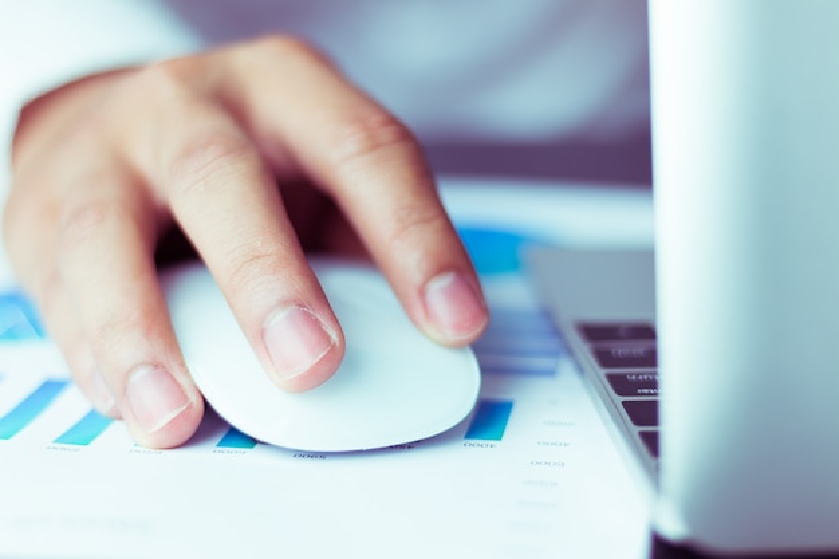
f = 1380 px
Operator: Quick one: depth of the white computer mouse at column 357, row 392 (metres)? Answer in JSON.
Robot: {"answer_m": 0.266}
